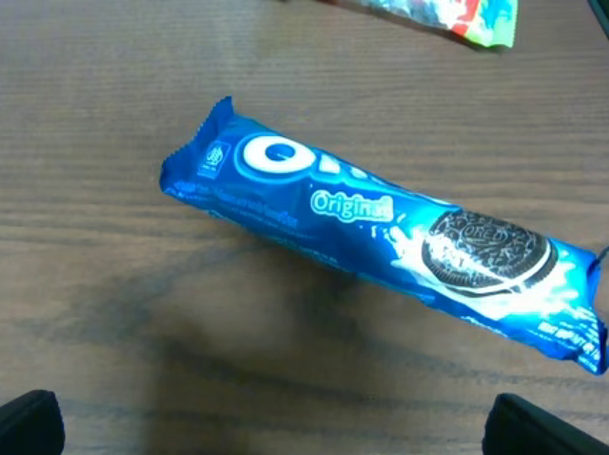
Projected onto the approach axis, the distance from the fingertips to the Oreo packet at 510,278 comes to 3 inches.
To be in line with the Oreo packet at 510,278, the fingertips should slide 3 inches right.
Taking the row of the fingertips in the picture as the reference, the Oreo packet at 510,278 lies above it.
